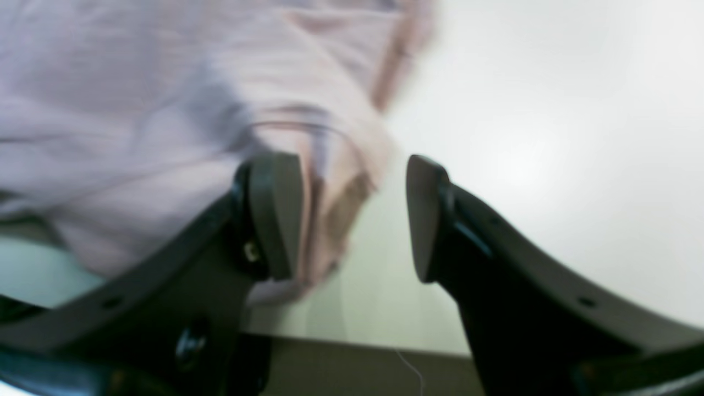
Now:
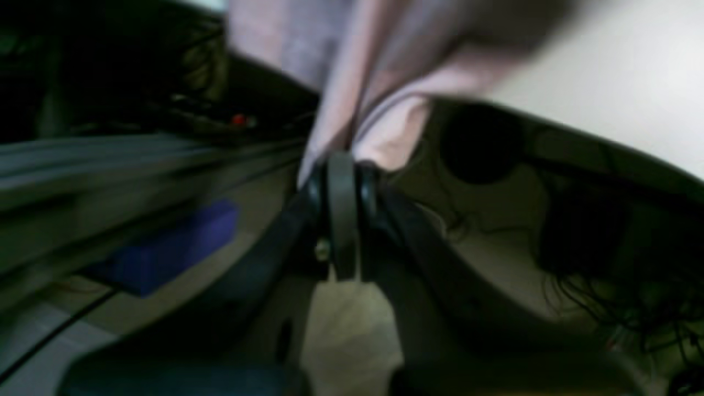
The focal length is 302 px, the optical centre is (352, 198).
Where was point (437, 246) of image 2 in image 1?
on the gripper
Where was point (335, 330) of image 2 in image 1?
out of view
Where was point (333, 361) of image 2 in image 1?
out of view
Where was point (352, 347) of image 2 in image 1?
out of view
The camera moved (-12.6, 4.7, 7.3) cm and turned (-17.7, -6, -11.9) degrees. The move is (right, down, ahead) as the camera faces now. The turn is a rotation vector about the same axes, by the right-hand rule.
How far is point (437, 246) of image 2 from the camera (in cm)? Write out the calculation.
Match in image 1: it moves with the camera, so can't triangulate
Depth by eye ≈ 7.2 cm
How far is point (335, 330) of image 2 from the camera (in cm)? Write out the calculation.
Match in image 1: out of view, so can't triangulate
Depth by eye ≈ 107.0 cm
